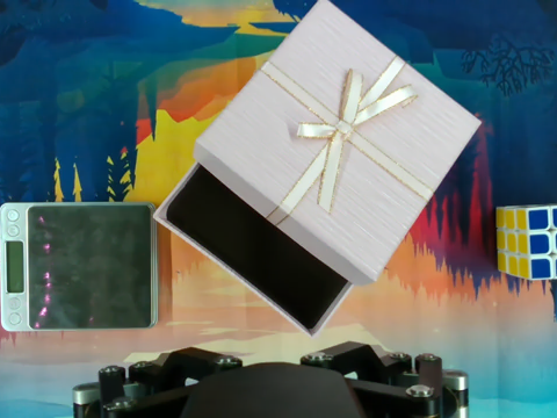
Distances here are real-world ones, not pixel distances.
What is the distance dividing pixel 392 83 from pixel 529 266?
17.1cm

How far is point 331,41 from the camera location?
381 millimetres

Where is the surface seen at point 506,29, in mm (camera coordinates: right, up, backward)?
(193, 151, -448)

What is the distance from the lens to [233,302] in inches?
17.48

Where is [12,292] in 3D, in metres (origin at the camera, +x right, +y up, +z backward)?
(-0.218, -0.068, -0.430)

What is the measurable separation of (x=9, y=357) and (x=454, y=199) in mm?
398

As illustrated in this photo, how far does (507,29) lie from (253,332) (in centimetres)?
33.5

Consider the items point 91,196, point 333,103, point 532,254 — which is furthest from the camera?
point 91,196

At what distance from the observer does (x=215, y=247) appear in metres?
0.392

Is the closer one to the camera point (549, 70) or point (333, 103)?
point (333, 103)

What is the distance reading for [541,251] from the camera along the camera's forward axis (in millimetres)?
395

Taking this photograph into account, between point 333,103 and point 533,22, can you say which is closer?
point 333,103

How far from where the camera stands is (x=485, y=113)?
0.447 m

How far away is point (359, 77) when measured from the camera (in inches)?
14.76

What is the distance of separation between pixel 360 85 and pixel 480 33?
14.8 cm

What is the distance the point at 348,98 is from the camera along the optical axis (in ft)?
1.213

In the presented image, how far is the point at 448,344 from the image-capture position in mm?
449

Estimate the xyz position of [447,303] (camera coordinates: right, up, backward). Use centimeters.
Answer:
(14.4, -8.1, -44.9)

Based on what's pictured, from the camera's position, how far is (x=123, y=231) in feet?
1.406

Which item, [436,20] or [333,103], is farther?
[436,20]

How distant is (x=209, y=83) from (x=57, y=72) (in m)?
0.127

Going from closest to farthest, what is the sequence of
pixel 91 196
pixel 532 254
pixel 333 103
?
pixel 333 103 < pixel 532 254 < pixel 91 196

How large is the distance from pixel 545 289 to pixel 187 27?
1.237 feet
